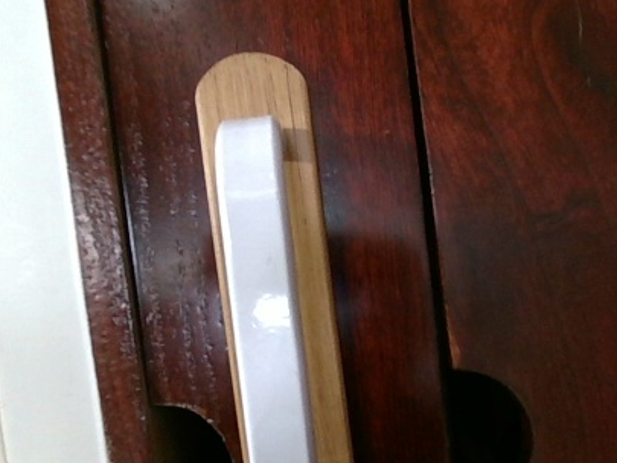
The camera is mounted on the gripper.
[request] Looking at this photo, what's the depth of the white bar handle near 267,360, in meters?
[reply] The camera is 0.125 meters from the white bar handle near 267,360.
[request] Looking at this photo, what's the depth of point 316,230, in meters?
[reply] The camera is 0.147 meters from point 316,230.
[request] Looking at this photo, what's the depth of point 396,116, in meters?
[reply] The camera is 0.154 meters from point 396,116.
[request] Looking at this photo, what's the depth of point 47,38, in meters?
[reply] The camera is 0.161 meters from point 47,38.
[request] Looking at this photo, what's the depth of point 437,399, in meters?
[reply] The camera is 0.151 meters from point 437,399.
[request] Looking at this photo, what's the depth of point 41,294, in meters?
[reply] The camera is 0.160 meters from point 41,294.
